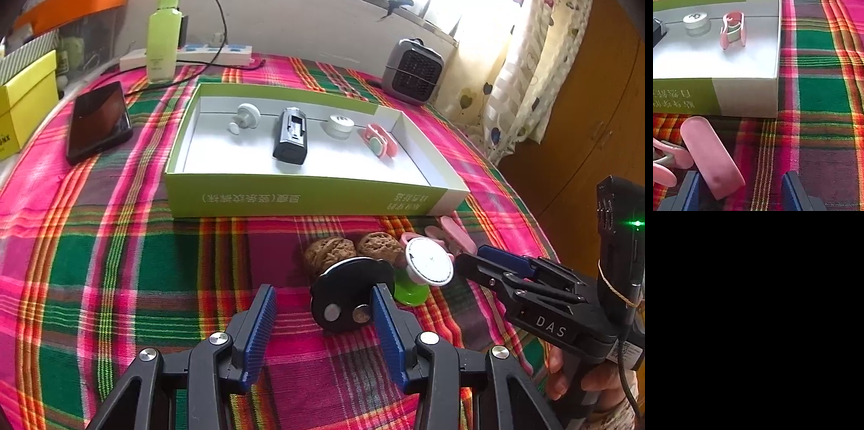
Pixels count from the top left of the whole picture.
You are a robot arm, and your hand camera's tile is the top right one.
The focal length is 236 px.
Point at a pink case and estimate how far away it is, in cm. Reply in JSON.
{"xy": [712, 162], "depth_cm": 11.9}
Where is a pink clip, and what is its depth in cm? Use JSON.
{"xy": [653, 159], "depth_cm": 13.4}
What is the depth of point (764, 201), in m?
0.124
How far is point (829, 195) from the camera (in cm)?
11.9
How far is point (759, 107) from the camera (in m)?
0.150
